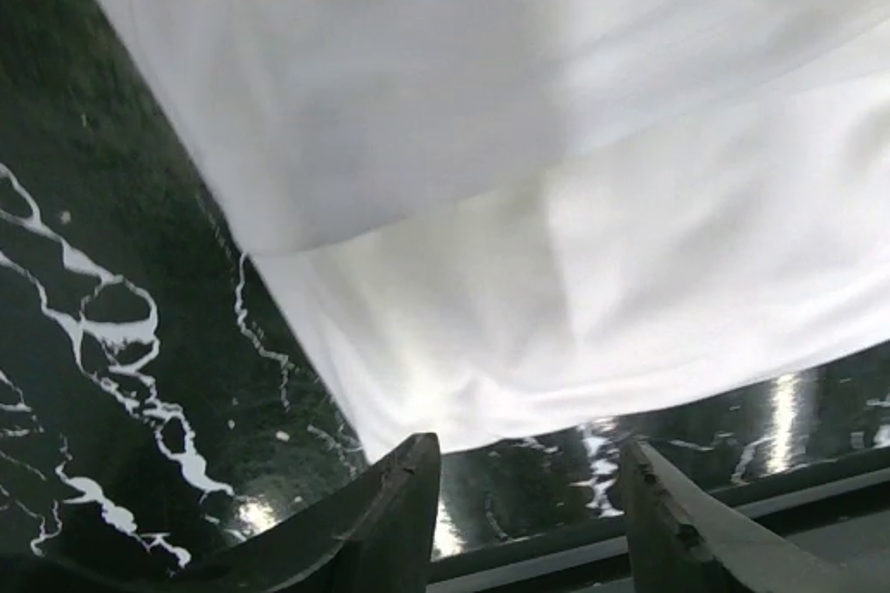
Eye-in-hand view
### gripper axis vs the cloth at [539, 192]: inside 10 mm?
no

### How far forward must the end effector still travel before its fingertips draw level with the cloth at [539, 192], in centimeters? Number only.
5.3

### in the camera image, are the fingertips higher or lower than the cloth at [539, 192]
lower

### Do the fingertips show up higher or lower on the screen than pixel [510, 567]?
higher

